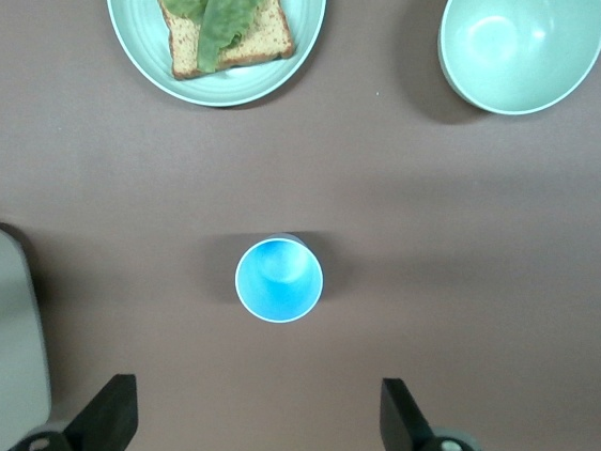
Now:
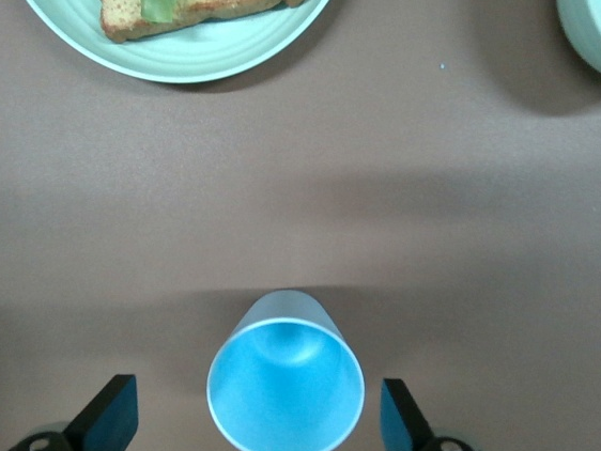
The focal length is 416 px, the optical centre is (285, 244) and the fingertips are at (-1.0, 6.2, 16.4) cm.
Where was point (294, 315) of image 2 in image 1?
[285, 238]
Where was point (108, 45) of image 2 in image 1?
[174, 82]
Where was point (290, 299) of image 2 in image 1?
[283, 236]
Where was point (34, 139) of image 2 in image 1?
[125, 138]
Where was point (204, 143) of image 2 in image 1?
[231, 141]
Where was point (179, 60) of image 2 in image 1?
[216, 91]
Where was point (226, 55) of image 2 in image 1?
[245, 87]
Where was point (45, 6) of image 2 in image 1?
[136, 57]
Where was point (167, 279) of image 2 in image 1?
[206, 226]
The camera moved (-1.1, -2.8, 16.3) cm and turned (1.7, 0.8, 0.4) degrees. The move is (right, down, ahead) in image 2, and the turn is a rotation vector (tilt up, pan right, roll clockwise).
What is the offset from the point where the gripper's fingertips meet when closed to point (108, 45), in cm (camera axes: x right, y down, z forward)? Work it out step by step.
In image 1: (174, 82)
Lens distortion: small
Corrected for the turn = (174, 82) rotated by (-1.7, -0.8, -0.4) degrees = (168, 96)
Shift in x = 168 - 108 = 60 px
Pixels from centre = 168 - 285 = -117 px
Depth = (focal length * move right - pixels from centre * move ahead) / shift = (416 * (-1.1) - (-117) * 16.3) / 60 = (-457.6 - (-1907.1)) / 60 = 1449.5 / 60 = 24.2 cm
Right of the camera: about -10.4 cm
Down from the camera: about -11.7 cm
From the fingertips = (right, down, depth) - fingertips = (-10.4, -11.7, 24.2) - (-1.0, 6.2, 16.4) = (-9.4, -17.9, 7.8) cm
Between the fingers? no
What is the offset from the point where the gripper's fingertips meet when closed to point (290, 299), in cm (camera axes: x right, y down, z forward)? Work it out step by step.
In image 1: (283, 236)
Lens distortion: small
Corrected for the turn = (283, 236) rotated by (-1.7, -0.8, -0.4) degrees = (277, 248)
Shift in y = 248 - 299 = -51 px
Pixels from centre = 248 - 244 = 4 px
Depth = (focal length * move down - pixels from centre * move ahead) / shift = (416 * (-2.8) - 4 * 16.3) / (-51) = (-1164.8 - 65.2) / (-51) = -1230 / (-51) = 24.1 cm
Right of the camera = (x - centre x) * depth / focal length = (290 - 285) * 24.1 / 416 = 0.3 cm
Down from the camera = (y - centre y) * depth / focal length = (299 - 244) * 24.1 / 416 = 3.2 cm
From the fingertips = (right, down, depth) - fingertips = (0.3, 3.2, 24.1) - (-1.0, 6.2, 16.4) = (1.3, -3.0, 7.7) cm
Between the fingers? no
